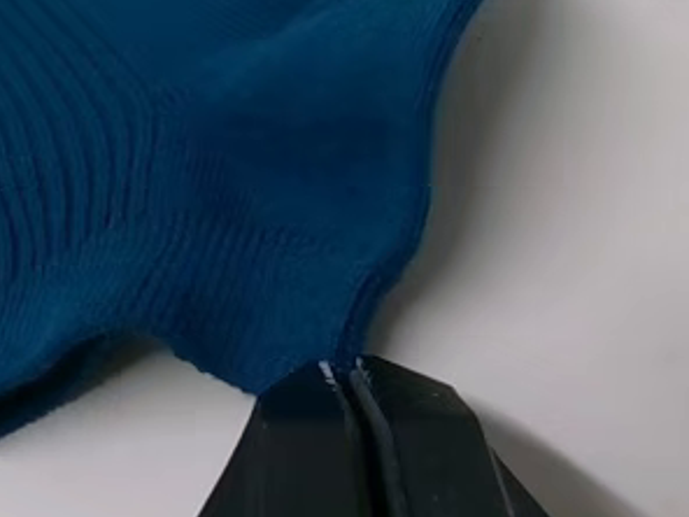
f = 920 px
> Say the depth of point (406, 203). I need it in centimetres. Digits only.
10.5
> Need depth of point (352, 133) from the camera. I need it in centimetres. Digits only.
10.9
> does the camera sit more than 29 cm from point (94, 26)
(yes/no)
no
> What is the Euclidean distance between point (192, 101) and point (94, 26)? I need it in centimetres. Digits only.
2.7
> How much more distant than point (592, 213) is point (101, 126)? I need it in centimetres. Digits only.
2.0
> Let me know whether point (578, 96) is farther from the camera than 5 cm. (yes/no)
yes
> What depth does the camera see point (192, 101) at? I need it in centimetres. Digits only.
12.0
